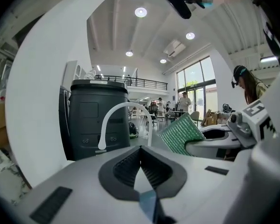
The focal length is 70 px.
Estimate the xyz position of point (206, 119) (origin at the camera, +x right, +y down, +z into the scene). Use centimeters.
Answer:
(365.2, 44.0, 321.0)

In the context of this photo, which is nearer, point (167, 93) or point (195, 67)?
point (195, 67)

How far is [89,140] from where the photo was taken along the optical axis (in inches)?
20.00

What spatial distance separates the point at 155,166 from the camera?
0.07 metres

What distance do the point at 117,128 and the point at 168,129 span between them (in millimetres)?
549

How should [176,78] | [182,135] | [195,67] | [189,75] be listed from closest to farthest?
[182,135] < [195,67] < [189,75] < [176,78]

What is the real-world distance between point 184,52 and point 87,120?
6.67 metres

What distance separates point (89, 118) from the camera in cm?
51.2

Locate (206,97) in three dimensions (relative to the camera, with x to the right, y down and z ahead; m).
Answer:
(4.529, -0.940, 3.935)

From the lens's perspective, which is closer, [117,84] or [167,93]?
[117,84]

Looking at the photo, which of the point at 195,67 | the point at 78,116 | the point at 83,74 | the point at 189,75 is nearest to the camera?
the point at 78,116

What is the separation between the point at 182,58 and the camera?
4.25m

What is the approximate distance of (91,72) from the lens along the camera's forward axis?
50.1 cm

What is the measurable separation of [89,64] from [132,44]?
3684mm

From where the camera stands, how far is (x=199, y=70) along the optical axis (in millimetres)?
4024

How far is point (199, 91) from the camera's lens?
442.7 centimetres

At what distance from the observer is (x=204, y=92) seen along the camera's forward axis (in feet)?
13.23

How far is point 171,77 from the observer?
21.435 feet

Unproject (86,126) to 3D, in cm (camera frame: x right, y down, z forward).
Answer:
(-43.1, 11.5, 50.1)

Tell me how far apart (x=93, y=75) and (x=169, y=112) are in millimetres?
4074

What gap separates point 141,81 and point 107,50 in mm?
3800

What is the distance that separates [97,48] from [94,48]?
0.992ft

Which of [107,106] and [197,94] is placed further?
[197,94]
